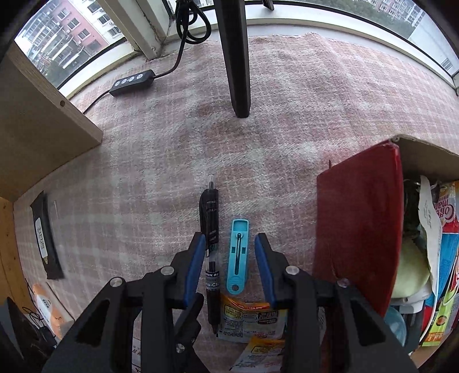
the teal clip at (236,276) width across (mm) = 15
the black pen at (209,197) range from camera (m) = 0.149
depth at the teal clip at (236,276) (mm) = 138
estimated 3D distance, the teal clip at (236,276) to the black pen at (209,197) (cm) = 7.2
